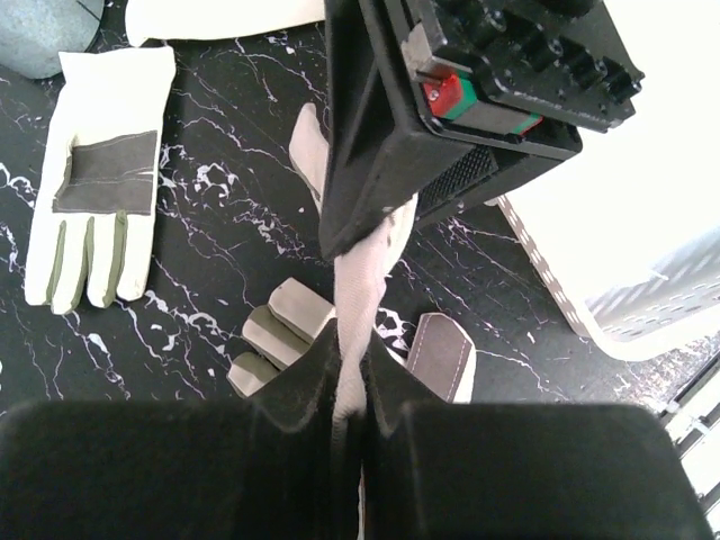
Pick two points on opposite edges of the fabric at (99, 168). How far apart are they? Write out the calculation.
True size: about 21.8 cm
Opposite edges: (86, 277), (115, 51)
Size in pixels = sqrt((115 - 86)^2 + (277 - 51)^2) = 228 px
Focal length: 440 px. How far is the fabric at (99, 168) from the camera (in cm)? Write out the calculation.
Depth = focal length * true size / size in pixels = 440 * 21.8 / 228 = 42.1 cm
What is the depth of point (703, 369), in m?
0.282
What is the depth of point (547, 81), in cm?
9.6
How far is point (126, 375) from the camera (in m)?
0.391
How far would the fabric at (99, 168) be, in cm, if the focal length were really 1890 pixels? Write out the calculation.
Depth = focal length * true size / size in pixels = 1890 * 21.8 / 228 = 180.7 cm
